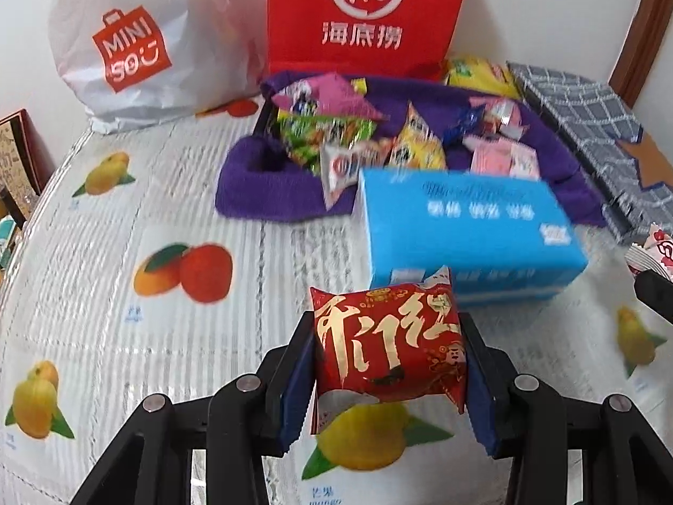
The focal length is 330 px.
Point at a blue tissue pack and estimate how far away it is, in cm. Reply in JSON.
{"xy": [503, 235], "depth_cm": 19.7}
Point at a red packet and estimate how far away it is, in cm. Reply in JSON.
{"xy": [387, 344], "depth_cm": 9.7}
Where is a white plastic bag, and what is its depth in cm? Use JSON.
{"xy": [146, 46], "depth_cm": 23.9}
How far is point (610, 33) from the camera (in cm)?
46.4
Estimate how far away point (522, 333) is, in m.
0.219
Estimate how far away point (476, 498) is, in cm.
13.8
